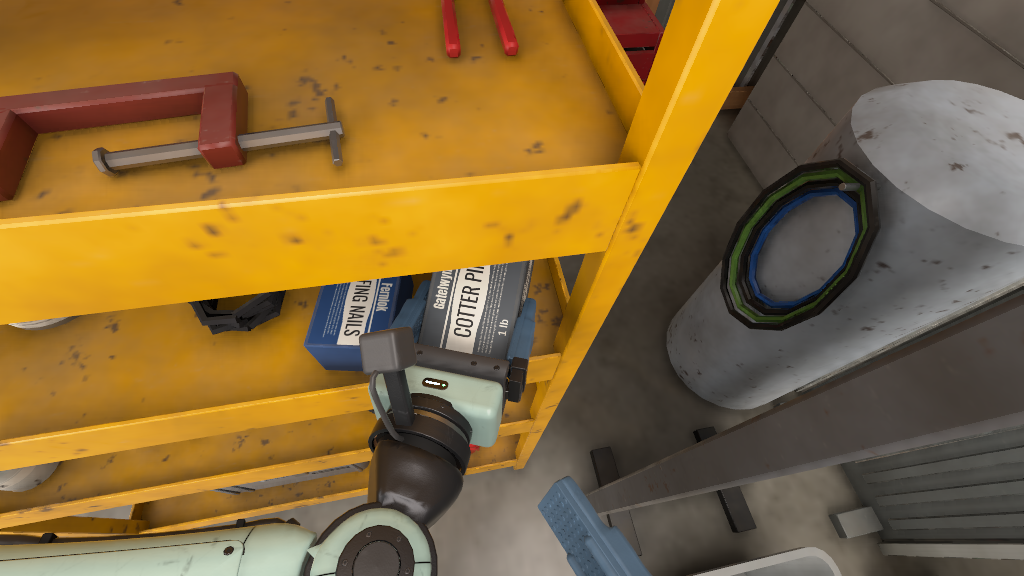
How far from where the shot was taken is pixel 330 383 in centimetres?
47.1

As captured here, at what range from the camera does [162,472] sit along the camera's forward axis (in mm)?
680

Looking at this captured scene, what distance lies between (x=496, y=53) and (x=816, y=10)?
184.0 centimetres

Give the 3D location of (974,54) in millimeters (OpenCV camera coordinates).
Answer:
(1232, -622, 1110)

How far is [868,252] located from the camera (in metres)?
0.657

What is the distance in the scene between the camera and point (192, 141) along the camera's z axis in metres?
0.247

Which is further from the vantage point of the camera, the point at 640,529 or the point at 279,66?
the point at 640,529

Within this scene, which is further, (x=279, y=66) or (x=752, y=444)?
(x=752, y=444)

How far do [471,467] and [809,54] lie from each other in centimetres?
189.4

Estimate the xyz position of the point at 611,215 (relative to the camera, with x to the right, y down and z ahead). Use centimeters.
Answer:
(6.3, -4.6, 26.6)

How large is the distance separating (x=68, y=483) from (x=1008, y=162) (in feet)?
5.087

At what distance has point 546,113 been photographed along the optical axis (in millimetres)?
301

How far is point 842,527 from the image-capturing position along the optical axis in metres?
1.165

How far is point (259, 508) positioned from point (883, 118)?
150.3cm

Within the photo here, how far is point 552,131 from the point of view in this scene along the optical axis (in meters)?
0.291

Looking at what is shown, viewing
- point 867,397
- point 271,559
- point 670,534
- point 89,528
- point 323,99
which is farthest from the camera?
point 670,534

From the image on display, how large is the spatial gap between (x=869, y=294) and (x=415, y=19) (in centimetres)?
88.9

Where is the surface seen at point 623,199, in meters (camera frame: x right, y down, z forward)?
(0.068, -0.054, 0.254)

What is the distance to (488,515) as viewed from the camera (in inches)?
45.61

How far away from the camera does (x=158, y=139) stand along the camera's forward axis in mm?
264

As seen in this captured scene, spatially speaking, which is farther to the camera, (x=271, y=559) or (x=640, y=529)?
(x=640, y=529)

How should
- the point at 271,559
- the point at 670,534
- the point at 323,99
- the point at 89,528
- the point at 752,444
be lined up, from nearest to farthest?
the point at 271,559 → the point at 323,99 → the point at 752,444 → the point at 89,528 → the point at 670,534

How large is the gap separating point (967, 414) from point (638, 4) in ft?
3.951
